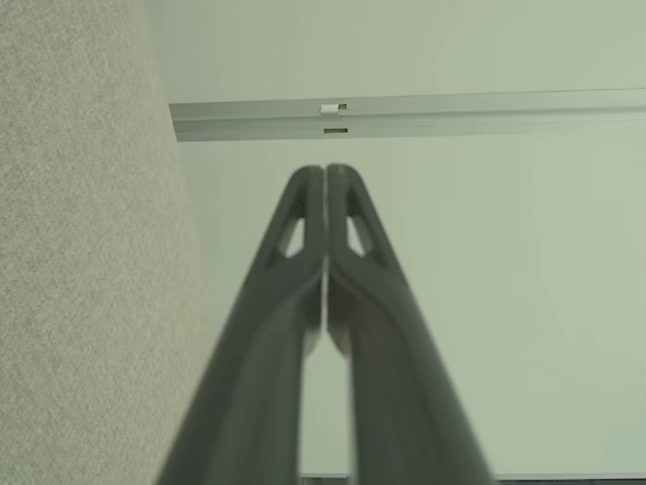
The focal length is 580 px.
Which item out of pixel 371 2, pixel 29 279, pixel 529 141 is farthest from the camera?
pixel 529 141

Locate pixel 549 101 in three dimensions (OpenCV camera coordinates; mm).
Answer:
(317, -197, 784)

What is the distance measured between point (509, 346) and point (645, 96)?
0.563 meters

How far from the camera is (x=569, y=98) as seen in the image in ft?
2.557

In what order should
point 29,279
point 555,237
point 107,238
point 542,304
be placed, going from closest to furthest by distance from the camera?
point 29,279, point 107,238, point 555,237, point 542,304

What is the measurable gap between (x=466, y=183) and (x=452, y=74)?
0.194 m

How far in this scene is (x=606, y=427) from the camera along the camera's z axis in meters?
1.339

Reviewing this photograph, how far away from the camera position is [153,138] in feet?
1.318

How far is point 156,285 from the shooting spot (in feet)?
1.318

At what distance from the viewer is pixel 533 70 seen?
752mm

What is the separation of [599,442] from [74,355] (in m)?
1.387

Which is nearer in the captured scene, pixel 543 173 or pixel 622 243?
pixel 543 173

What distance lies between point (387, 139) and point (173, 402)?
20.45 inches

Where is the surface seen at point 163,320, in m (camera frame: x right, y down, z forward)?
(-0.112, 0.054, 0.412)

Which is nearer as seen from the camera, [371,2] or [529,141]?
[371,2]

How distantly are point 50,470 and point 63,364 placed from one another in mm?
45

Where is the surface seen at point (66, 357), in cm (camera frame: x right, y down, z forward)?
(-12.2, 5.4, 28.0)

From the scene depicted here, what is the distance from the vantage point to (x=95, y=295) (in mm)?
306

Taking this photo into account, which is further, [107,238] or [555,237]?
[555,237]

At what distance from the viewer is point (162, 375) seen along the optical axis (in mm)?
412

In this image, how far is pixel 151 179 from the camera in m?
0.393

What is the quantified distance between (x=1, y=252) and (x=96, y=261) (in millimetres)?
83

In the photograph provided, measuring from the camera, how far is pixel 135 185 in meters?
0.361
